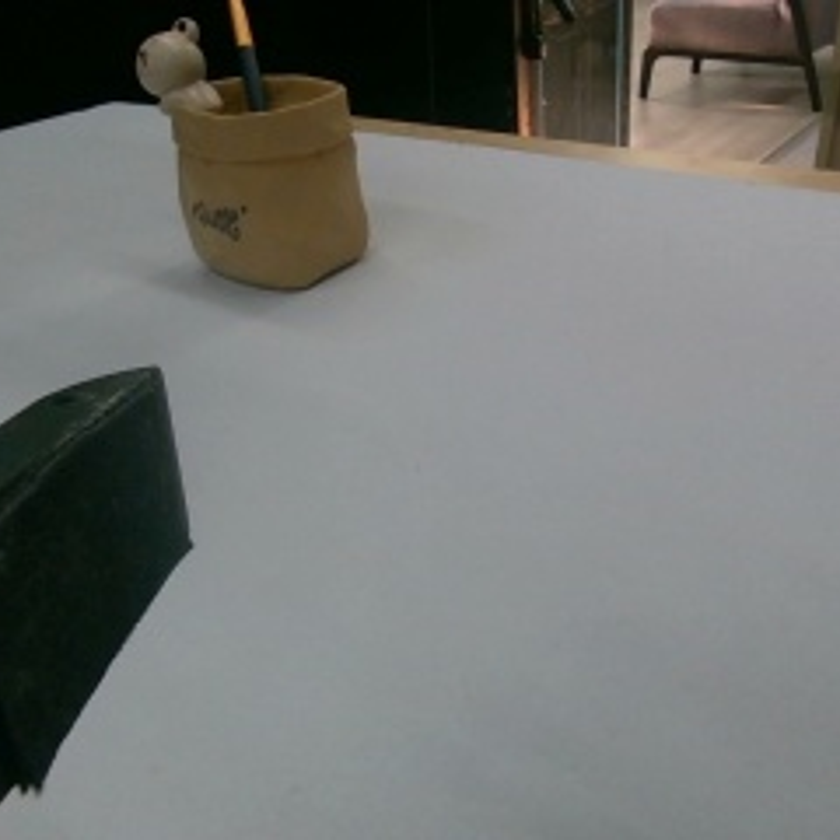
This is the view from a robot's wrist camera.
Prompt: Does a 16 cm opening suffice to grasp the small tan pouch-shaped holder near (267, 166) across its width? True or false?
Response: True

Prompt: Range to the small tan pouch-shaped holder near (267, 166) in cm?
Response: ~30.6 cm

